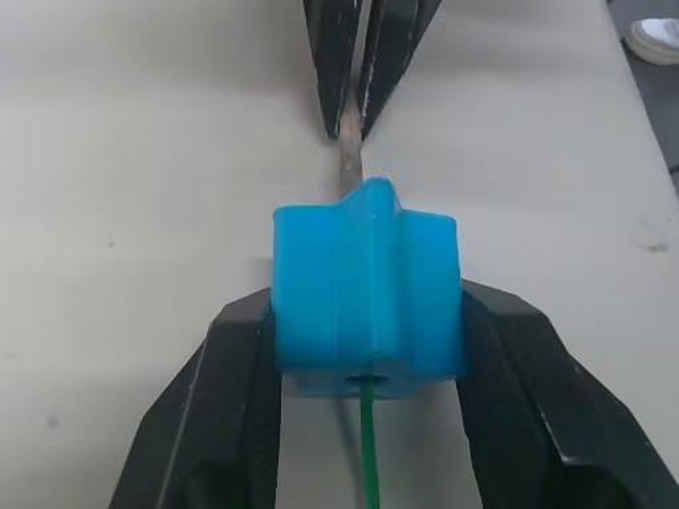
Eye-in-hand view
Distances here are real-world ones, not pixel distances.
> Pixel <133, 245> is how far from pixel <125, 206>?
10 mm
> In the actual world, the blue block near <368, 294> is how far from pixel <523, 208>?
56 mm
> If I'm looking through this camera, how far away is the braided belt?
No braided belt in view
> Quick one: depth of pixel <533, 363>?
67 mm
